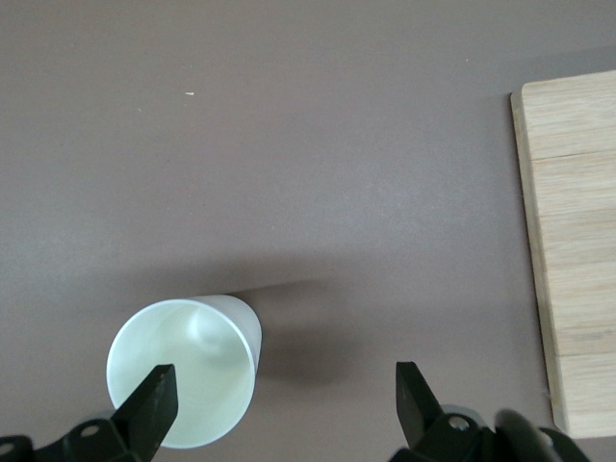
Prompt: What vertical offset, in the gripper frame, lies between the cutting board at pixel column 563, row 115 and the gripper's approach axis?
Response: Up by 0.127 metres.

Prompt: How far am I from the cup at pixel column 208, row 336, measured at the fingertips?
Response: 0.120 metres.

Prompt: What forward advance puts the fingertips level with the cutting board at pixel column 563, row 115?
Response: 0.097 metres.

Prompt: Side offset from my fingertips to the cutting board at pixel column 563, row 115?
Response: Right by 0.181 metres.

